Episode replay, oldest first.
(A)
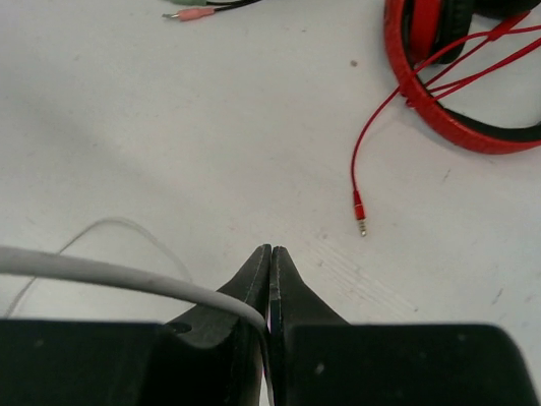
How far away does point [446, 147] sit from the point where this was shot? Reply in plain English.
I'd say 33.3 cm.
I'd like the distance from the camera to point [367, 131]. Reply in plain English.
It's roughly 34.0 cm from the lens.
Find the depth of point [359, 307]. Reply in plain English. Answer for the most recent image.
Looks like 30.8 cm.
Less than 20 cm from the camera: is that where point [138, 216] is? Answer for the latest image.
No
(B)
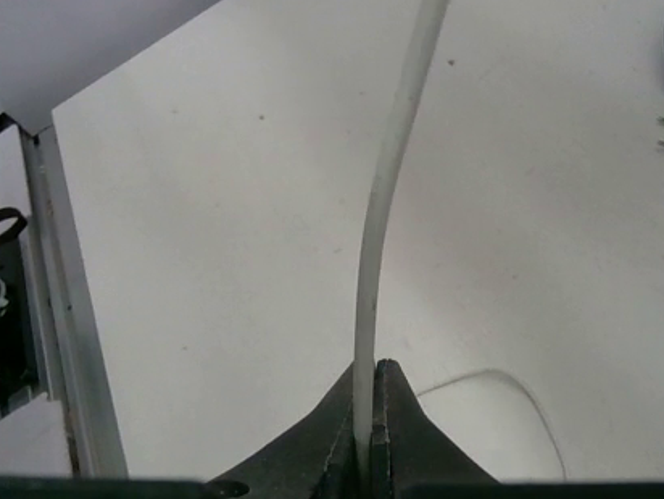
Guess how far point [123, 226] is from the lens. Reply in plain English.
About 61.1 cm.
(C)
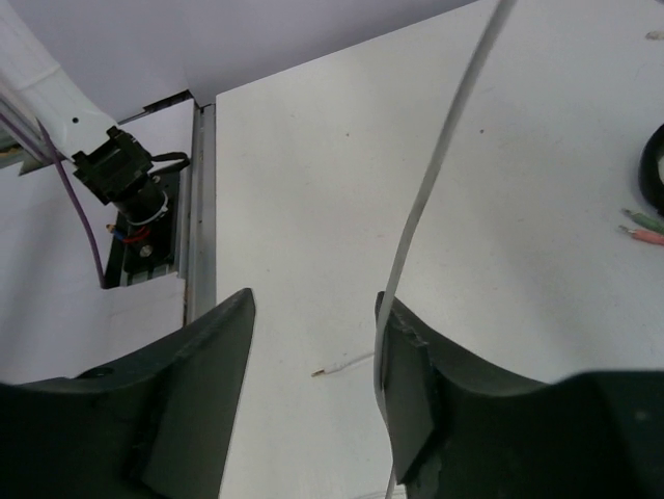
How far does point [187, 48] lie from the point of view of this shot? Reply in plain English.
Its depth is about 72.8 cm.
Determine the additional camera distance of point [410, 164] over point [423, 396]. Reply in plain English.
Around 43.8 cm, I think.
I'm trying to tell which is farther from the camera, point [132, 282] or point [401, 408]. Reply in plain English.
Point [132, 282], by depth.
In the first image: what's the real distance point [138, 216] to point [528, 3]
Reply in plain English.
About 36.0 cm apart.
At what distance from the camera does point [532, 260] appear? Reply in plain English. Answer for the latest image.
Somewhere near 40.1 cm.
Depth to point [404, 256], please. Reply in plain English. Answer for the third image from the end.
31.5 cm, roughly.
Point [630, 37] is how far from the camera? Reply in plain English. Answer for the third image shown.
It's roughly 55.8 cm from the lens.
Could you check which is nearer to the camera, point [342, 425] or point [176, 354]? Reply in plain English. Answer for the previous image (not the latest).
Pretty sure it's point [342, 425].
